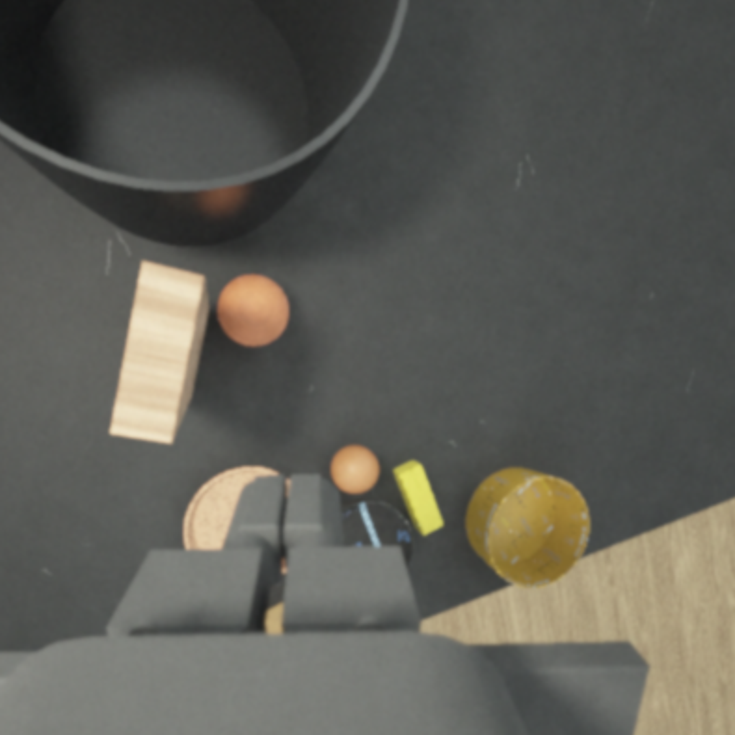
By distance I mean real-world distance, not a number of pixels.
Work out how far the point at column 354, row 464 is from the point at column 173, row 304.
23.7 cm
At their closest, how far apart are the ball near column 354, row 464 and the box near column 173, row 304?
13.6 cm
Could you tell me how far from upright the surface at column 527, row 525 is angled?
90°
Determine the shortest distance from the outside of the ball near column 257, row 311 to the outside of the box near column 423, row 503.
17.3 cm
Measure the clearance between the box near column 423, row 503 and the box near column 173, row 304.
20.2 cm
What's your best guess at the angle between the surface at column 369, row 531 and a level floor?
2°
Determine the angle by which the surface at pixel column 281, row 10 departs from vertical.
6°
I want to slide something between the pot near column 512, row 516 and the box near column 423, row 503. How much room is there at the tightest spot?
3.4 cm
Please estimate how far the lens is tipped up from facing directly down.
19°
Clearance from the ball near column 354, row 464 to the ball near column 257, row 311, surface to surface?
11.6 cm
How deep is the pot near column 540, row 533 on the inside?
4.3 cm
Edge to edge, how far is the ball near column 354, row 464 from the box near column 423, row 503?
2.5 cm
